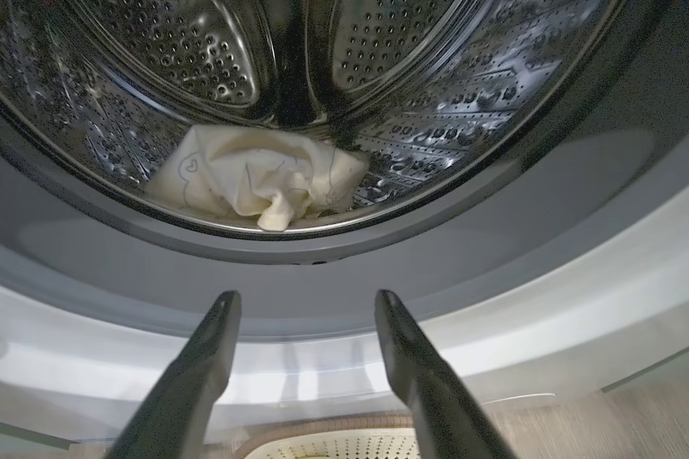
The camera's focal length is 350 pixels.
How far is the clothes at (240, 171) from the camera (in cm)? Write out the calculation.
Physical size: about 14.9 cm
Edges: (172, 154), (350, 199)
Size in pixels = sqrt((350 - 172)^2 + (199 - 154)^2) = 184 px
Distance = focal length * physical size / size in pixels = 350 * 14.9 / 184 = 28.3 cm
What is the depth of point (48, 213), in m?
0.178
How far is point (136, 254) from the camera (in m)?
0.214
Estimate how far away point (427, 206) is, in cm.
24.2
